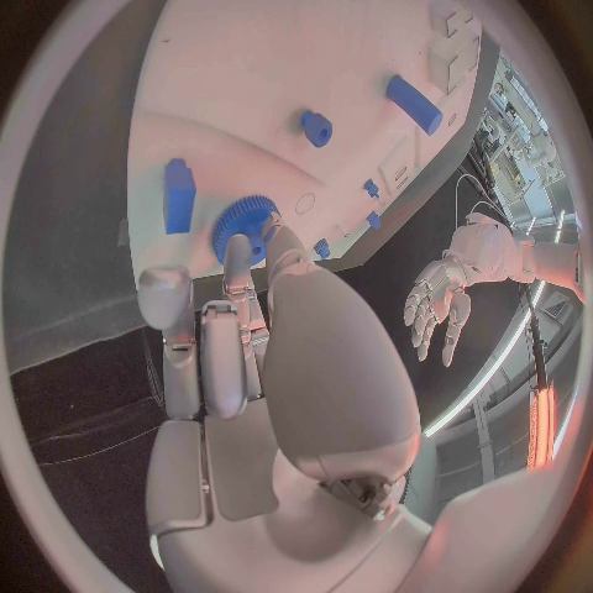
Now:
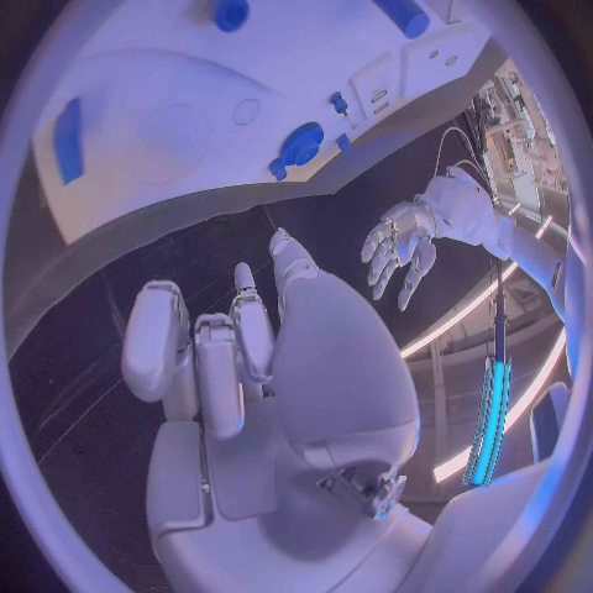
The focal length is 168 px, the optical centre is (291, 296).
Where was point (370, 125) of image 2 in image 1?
[393, 199]
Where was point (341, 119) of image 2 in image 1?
[372, 200]
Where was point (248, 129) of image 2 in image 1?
[304, 216]
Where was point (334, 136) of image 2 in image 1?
[365, 215]
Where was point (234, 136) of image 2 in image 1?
[293, 222]
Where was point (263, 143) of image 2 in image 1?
[313, 228]
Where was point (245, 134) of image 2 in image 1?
[301, 220]
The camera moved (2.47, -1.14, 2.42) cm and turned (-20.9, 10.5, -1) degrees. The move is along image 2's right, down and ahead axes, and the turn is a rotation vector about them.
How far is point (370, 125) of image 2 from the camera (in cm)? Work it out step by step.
Same point in image 1: (393, 199)
Lens distortion: too large to triangulate
Estimated depth ≈ 22.0 cm
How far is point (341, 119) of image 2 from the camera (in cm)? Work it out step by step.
Same point in image 1: (372, 200)
Lens distortion: too large to triangulate
Estimated depth ≈ 17.4 cm
